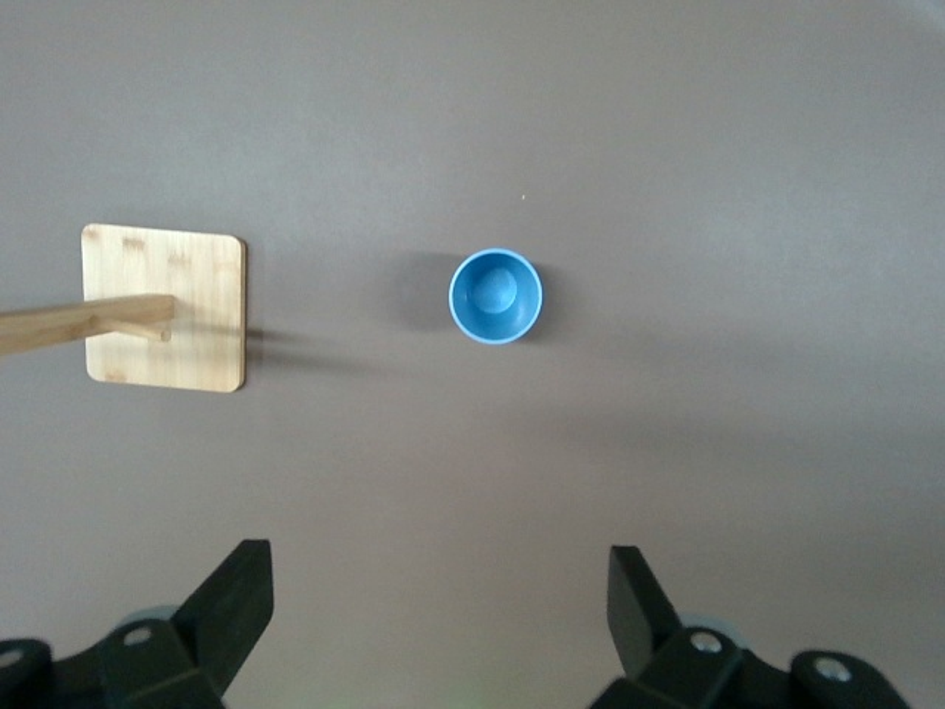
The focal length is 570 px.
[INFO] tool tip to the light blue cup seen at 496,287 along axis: 16.7 in
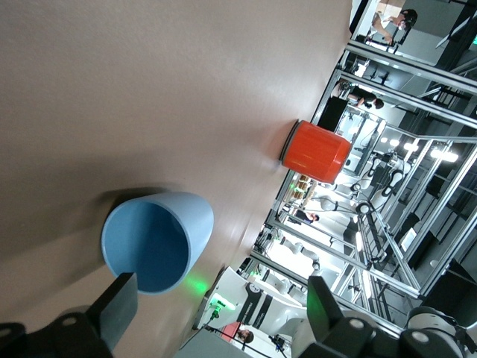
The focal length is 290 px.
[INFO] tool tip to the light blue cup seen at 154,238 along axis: 5.0 in
